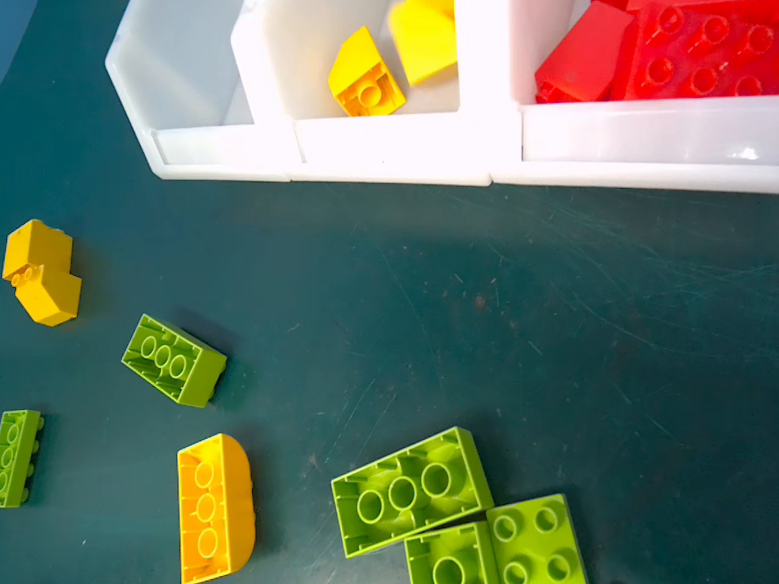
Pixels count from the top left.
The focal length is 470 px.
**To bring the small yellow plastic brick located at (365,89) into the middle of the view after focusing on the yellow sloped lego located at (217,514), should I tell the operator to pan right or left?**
right

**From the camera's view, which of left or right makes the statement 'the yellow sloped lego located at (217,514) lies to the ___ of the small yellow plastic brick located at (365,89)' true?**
left

